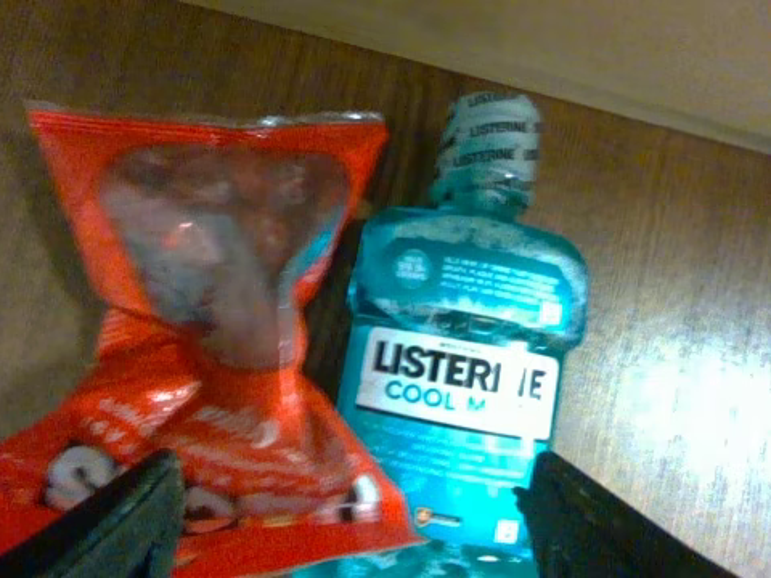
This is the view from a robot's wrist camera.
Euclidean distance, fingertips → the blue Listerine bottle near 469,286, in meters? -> 0.075 meters.
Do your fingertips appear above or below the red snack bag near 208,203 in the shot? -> Below.
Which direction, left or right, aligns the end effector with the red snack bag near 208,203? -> Left.
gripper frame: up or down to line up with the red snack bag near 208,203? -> Up.
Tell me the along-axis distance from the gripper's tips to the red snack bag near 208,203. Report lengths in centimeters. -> 7.5 centimeters.
